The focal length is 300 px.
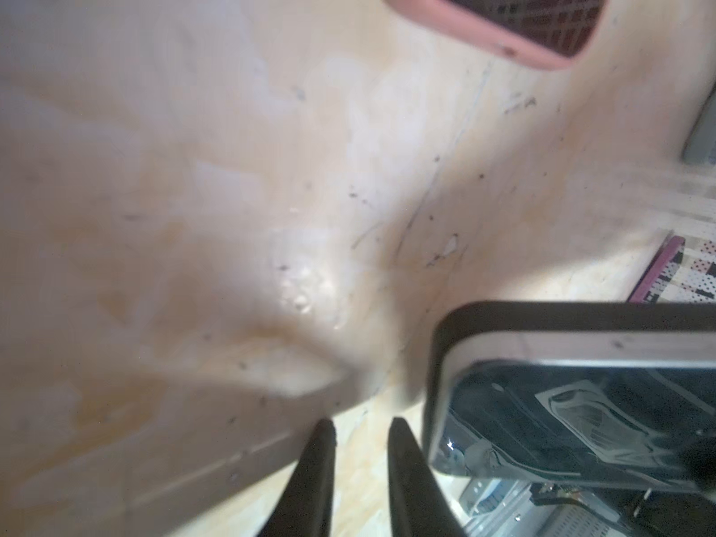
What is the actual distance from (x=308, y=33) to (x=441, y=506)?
0.087m

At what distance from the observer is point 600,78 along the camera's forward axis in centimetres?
10.7

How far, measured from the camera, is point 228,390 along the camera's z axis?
0.071 m

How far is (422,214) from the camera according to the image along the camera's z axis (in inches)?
3.26

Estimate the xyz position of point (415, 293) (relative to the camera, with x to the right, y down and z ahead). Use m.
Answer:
(0.018, 0.007, 0.096)

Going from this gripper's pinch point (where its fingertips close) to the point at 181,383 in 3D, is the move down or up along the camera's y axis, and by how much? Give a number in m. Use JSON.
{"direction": "up", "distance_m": 0.027}

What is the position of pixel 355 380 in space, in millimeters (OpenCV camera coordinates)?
(-1, 33, 96)

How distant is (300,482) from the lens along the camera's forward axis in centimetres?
6.9

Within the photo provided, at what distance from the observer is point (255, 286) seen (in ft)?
0.213

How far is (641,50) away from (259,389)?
180 millimetres

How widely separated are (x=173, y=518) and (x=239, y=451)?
2.0 centimetres

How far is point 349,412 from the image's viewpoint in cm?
10.0

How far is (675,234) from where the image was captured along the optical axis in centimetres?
29.4

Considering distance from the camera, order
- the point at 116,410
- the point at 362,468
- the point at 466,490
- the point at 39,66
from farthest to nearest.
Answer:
the point at 466,490, the point at 362,468, the point at 116,410, the point at 39,66

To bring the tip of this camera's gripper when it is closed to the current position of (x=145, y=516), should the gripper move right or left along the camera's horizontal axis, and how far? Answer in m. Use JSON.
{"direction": "left", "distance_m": 0.049}

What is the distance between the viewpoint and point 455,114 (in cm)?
7.5

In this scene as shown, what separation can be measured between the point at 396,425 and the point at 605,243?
0.568 ft

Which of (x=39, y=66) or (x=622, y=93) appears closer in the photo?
(x=39, y=66)

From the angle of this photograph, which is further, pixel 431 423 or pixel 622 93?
pixel 622 93

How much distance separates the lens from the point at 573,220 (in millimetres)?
142

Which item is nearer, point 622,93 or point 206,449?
point 206,449

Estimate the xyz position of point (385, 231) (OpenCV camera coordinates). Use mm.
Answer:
(7, -9, 78)

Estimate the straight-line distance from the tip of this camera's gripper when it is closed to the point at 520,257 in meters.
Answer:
0.092

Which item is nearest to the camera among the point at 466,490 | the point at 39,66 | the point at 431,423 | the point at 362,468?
the point at 39,66

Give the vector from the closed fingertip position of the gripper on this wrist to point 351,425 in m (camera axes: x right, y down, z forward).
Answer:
(-0.002, 0.000, 0.010)

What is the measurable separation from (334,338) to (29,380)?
0.189 feet
